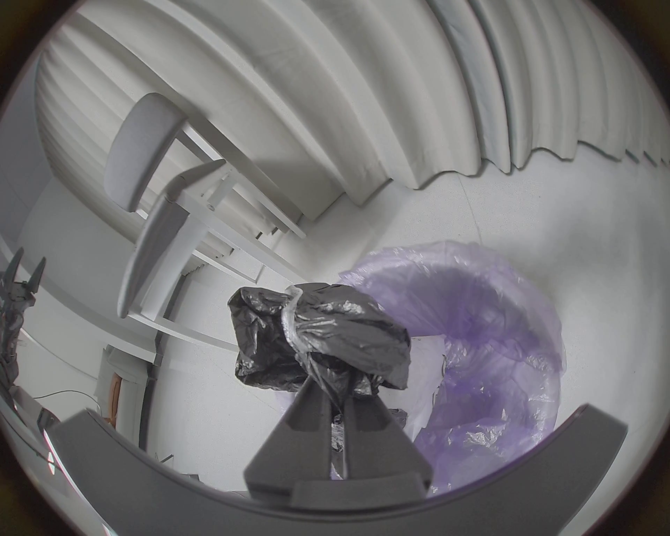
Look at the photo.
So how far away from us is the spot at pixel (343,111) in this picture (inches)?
16.2 in.
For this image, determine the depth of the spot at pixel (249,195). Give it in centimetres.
63.0 cm.
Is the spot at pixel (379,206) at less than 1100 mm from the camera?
Yes.
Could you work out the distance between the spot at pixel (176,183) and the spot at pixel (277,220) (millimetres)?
550 mm.
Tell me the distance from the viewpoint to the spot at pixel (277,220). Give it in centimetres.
73.4 cm.
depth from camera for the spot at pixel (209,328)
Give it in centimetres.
94.0 cm.
